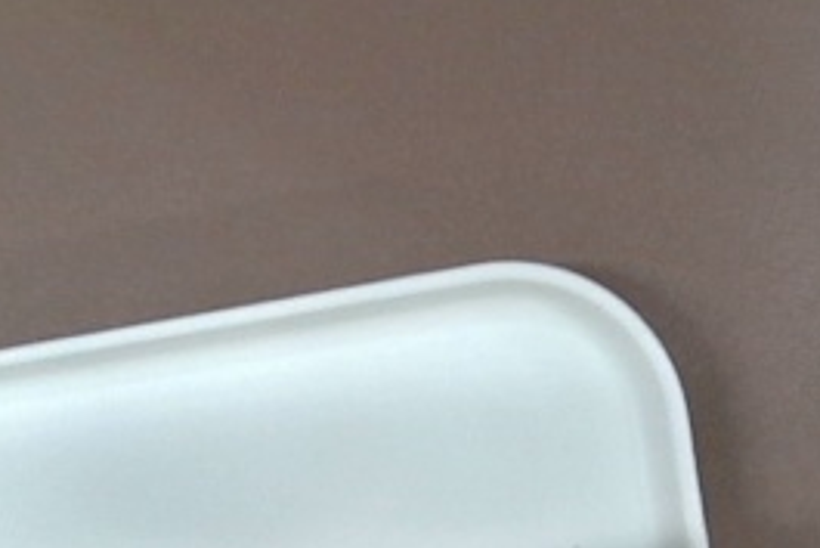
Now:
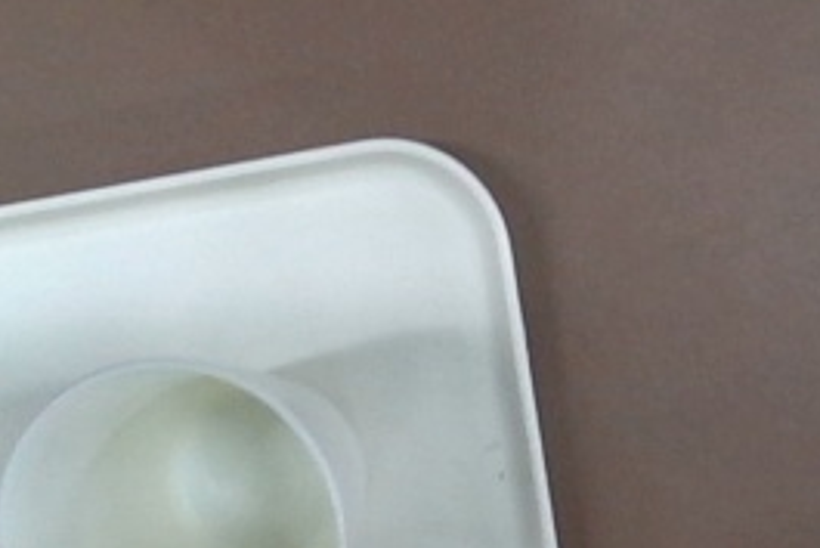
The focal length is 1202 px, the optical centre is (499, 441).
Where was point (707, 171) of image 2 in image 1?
out of view
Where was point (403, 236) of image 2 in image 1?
[532, 397]
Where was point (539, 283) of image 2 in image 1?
[725, 463]
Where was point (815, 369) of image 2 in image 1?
out of view
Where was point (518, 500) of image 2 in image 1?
out of view
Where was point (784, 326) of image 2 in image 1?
out of view
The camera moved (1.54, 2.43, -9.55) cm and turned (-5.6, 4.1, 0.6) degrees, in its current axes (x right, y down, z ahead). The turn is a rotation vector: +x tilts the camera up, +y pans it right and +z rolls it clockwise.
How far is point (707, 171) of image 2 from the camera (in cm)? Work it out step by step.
Match in image 1: out of view, so can't triangulate
Depth by eye ~ 31.9 cm
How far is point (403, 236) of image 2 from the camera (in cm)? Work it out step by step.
Match in image 1: (532, 397)
Lens distortion: small
With the camera's turn undone = (532, 397) rotated by (5.6, -4.1, -0.6) degrees = (445, 279)
Disparity in y = 279 - 236 = 43 px
Pixels from centre = 279 - 441 = -162 px
Depth = (focal length * move down - pixels from centre * move ahead) / disparity = (1202 * 2.43 - (-162) * (-9.55)) / 43 = (2920.86 - 1547.1) / 43 = 1373.76 / 43 = 31.9 cm
